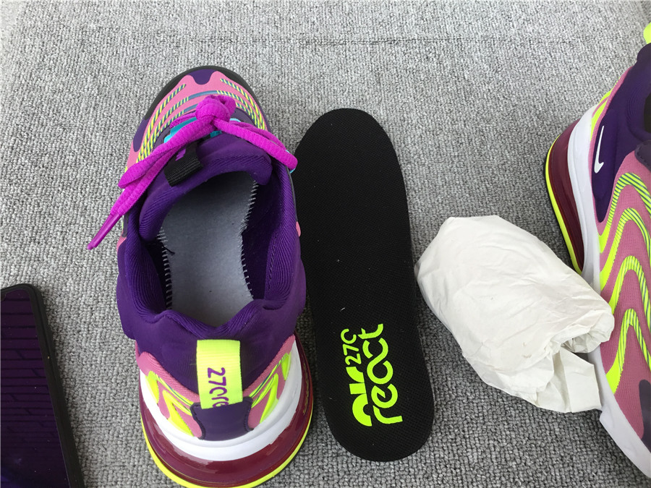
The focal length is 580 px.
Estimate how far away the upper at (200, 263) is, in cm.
31.6
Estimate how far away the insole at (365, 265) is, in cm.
36.3
